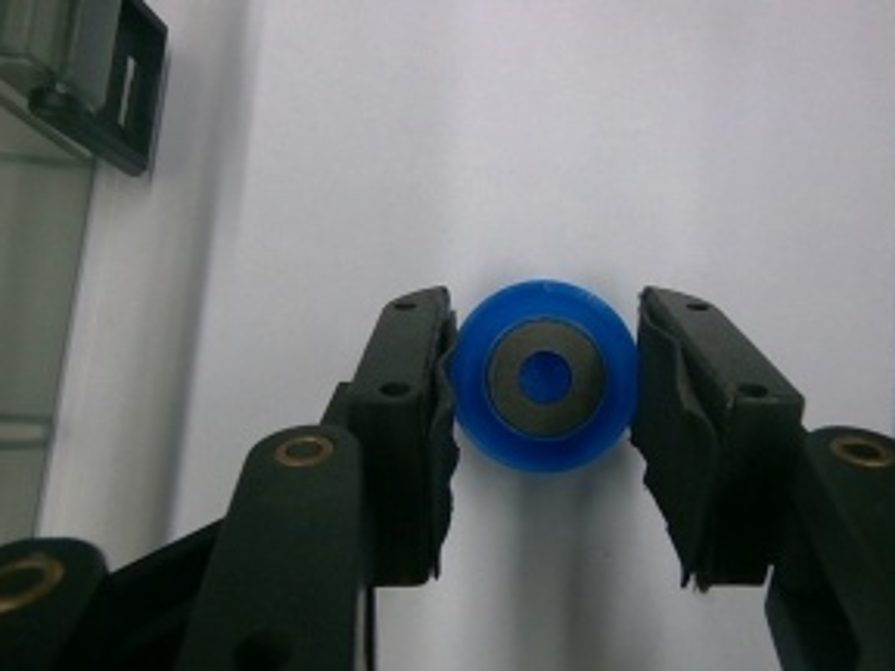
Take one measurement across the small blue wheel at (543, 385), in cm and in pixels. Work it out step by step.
Real size ≈ 2.7 cm
Edge pixels: (543, 281), (543, 470)
Apparent size = 470 − 281 = 189 px
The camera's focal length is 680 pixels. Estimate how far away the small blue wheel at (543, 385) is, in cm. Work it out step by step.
Depth = focal length × real size / apparent size = 680 × 2.7 / 189 = 9.7 cm
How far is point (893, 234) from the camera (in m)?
0.121
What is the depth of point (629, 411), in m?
0.095
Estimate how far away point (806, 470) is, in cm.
7.1
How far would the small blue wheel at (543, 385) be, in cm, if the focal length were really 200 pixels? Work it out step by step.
Depth = focal length × real size / apparent size = 200 × 2.7 / 189 = 2.9 cm
